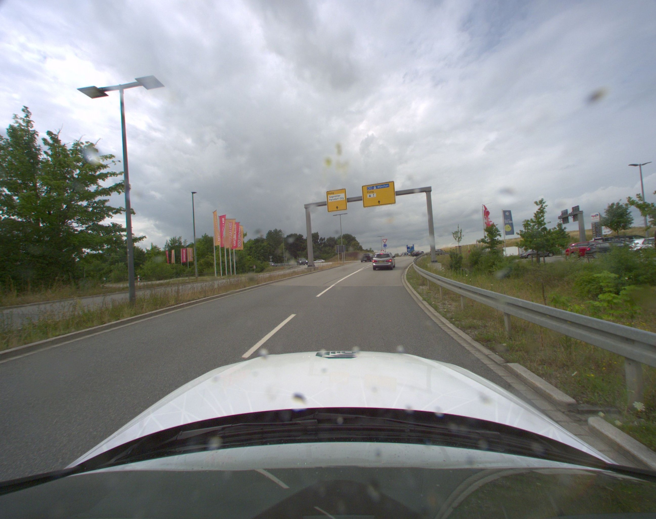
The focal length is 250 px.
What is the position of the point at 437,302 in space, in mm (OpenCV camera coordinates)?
(3354, 1401, 7850)

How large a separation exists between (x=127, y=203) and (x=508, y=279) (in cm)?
2775

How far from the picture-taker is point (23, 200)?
1467 centimetres

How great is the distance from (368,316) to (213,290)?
7.08m

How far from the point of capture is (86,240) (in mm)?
14492

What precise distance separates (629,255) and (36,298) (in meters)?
25.0

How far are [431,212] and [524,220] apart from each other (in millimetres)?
6735

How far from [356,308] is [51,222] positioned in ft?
62.0

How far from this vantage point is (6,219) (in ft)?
42.1

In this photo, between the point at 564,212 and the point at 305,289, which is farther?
the point at 564,212

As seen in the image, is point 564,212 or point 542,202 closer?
point 542,202

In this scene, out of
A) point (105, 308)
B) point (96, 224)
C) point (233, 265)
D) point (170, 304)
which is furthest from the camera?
point (233, 265)

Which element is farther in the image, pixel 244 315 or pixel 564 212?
pixel 564 212

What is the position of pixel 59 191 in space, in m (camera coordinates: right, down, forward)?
(-16.51, -3.95, 14.85)

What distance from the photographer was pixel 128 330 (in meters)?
5.37

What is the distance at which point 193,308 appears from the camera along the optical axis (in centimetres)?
768

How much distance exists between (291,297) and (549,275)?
1733 centimetres

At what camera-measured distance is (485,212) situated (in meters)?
34.1

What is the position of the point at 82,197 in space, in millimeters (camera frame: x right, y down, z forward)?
(-17137, -4088, 16820)

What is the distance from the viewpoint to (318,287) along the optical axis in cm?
1248

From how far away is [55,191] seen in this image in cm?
1326

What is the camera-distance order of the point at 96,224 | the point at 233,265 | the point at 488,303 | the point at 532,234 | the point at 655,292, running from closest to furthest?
the point at 488,303, the point at 655,292, the point at 96,224, the point at 532,234, the point at 233,265

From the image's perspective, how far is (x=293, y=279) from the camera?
54.7ft
